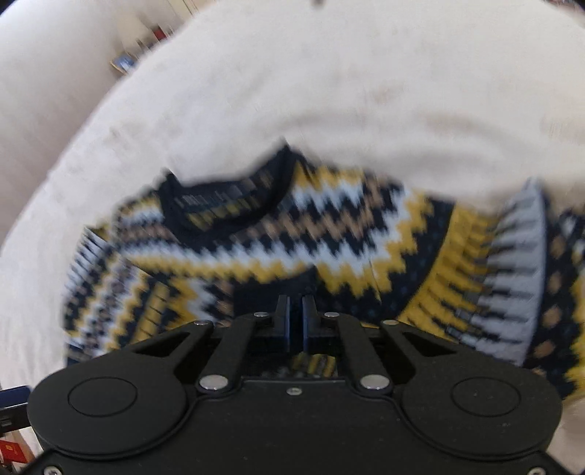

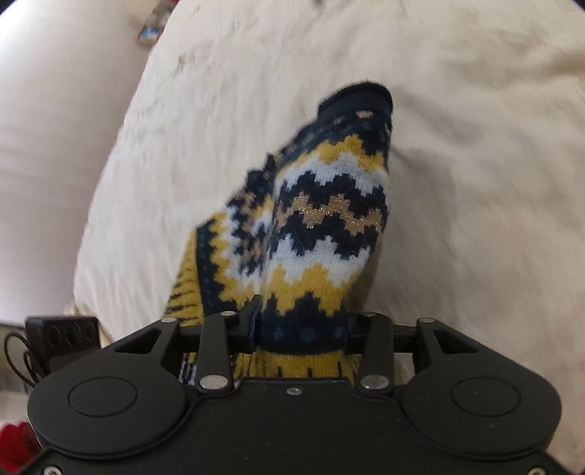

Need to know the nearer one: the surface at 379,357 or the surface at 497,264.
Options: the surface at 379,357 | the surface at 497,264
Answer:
the surface at 379,357
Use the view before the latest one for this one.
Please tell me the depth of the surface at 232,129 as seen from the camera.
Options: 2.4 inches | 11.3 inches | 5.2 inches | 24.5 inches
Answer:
11.3 inches
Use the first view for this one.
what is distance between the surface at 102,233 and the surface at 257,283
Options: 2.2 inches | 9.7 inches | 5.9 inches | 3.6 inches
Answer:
9.7 inches
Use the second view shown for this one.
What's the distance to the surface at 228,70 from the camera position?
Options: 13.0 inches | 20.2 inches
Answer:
13.0 inches
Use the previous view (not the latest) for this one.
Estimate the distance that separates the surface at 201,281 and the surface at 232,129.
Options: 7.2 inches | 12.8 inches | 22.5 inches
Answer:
7.2 inches
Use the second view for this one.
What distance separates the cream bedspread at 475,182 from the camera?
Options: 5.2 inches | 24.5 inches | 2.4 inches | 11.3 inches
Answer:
5.2 inches
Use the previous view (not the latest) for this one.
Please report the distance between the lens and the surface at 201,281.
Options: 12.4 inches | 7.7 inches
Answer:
7.7 inches
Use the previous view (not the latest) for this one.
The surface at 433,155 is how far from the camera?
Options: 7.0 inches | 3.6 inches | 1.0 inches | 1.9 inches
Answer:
7.0 inches
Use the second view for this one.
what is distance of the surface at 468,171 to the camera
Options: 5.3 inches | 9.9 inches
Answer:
5.3 inches
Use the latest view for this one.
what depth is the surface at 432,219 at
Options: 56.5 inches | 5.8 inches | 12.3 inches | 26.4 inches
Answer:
5.8 inches
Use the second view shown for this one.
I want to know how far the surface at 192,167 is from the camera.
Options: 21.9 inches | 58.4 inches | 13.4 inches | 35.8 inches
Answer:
13.4 inches
